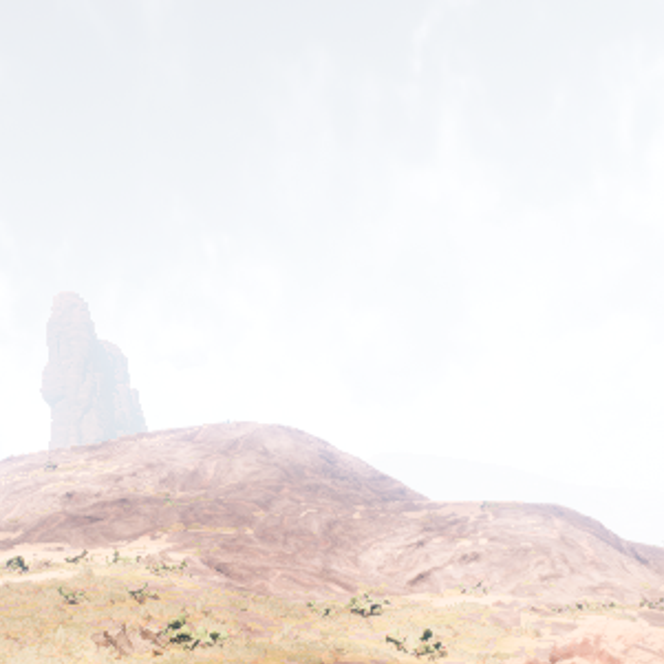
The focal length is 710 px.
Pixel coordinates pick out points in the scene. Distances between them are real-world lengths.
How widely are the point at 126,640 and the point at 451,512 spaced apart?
30037 millimetres

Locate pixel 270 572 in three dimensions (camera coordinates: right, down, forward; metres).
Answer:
(-2.57, 10.14, 27.70)

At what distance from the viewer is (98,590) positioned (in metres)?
16.4

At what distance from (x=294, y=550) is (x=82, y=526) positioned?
34.9 feet

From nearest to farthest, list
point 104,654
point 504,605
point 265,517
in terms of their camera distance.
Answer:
point 104,654, point 504,605, point 265,517

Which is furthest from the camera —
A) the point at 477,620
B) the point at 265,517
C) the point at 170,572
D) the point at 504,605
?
the point at 265,517

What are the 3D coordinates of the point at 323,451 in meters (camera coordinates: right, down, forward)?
(-0.76, 8.99, 49.74)

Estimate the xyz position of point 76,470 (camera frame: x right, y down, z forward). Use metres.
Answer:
(-16.86, 9.41, 43.93)

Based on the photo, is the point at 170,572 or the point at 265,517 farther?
the point at 265,517

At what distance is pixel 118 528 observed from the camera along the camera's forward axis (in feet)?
106

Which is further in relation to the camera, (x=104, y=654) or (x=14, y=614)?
(x=14, y=614)

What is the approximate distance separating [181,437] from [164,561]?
101 ft

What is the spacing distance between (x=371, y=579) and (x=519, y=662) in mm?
18290

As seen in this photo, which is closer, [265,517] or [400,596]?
[400,596]

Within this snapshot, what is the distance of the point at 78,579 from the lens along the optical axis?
55.6ft

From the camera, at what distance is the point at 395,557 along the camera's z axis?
31128 millimetres

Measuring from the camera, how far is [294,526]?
3367cm

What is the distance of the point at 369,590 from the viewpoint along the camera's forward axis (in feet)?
88.1

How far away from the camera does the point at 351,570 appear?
29843 mm

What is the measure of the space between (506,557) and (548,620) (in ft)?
40.2

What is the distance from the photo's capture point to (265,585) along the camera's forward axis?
25.8m

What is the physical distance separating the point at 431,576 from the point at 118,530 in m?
14.9

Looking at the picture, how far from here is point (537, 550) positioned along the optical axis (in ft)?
104
